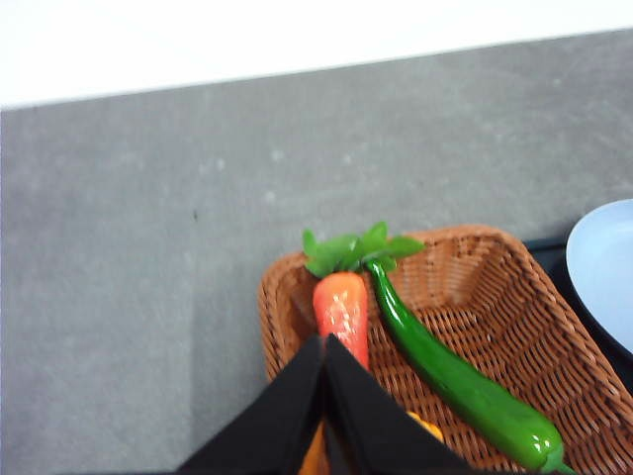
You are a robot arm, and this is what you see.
<question>Determine the additional camera distance of the surface at (304,192) over the long green pepper at (460,387).</question>
<answer>About 19.7 cm.</answer>
<question>From the camera, how far is the surface at (545,120)?</question>
<answer>About 56.7 cm.</answer>
<question>distance the surface at (304,192) and the long green pepper at (460,387)</question>
<answer>About 26.7 cm.</answer>
<question>Give the 3D distance separating the surface at (606,176) and the surface at (545,120).</question>
<answer>About 11.7 cm.</answer>
